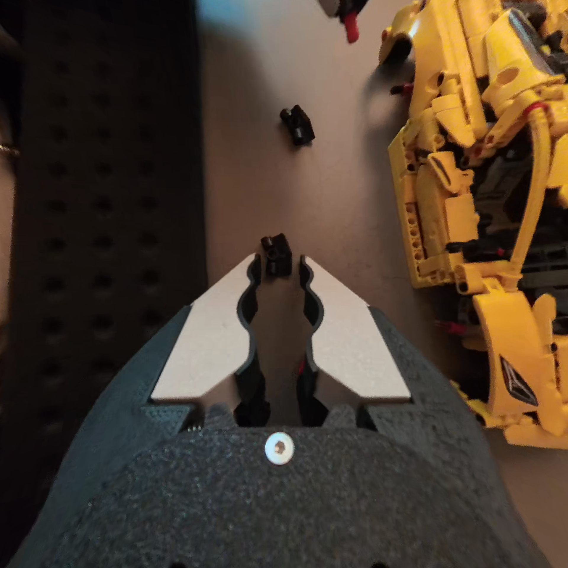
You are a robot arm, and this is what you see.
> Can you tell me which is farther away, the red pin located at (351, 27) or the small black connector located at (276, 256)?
small black connector
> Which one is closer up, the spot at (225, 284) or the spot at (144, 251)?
spot at (225, 284)
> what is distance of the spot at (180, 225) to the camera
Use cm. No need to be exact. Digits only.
14
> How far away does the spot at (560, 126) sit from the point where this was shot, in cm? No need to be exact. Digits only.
10
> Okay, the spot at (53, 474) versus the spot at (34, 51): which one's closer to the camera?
spot at (53, 474)
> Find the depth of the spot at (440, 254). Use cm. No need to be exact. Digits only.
13
